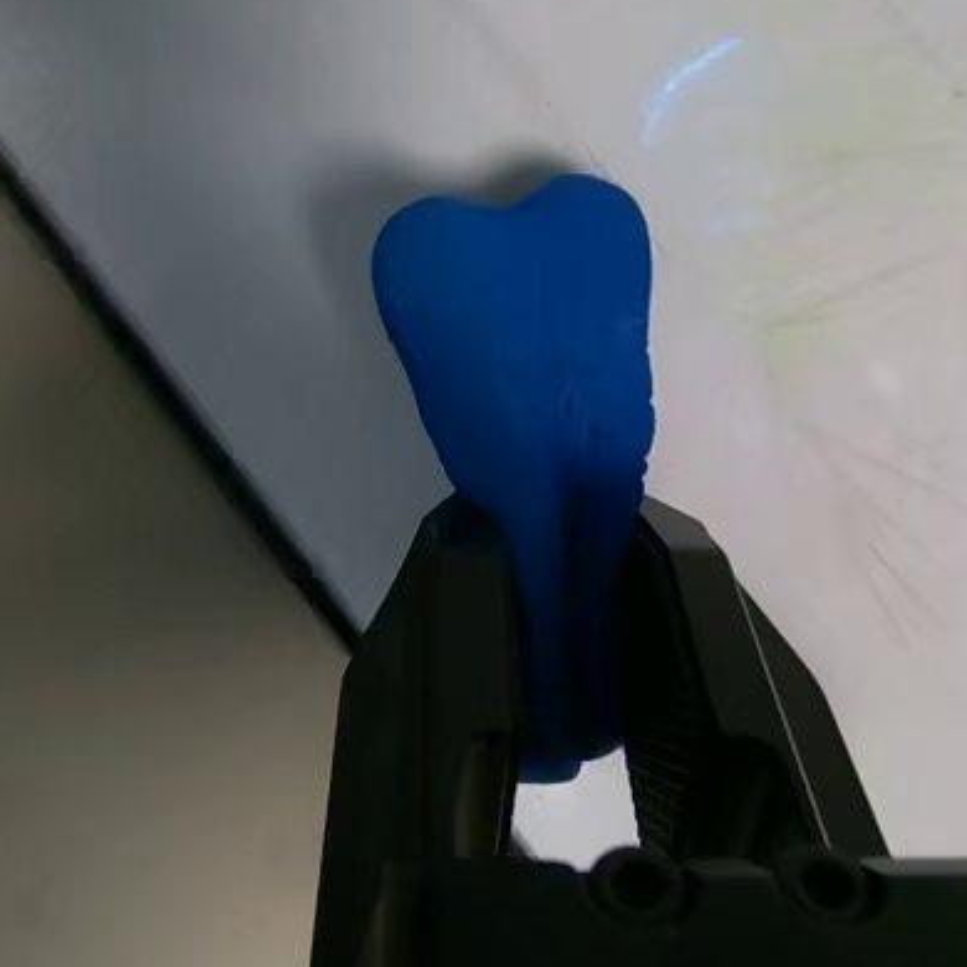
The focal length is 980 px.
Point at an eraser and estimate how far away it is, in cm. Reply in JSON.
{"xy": [529, 360], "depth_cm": 11.6}
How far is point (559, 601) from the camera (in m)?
0.117
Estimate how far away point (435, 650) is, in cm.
9.3
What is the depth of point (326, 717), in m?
0.169
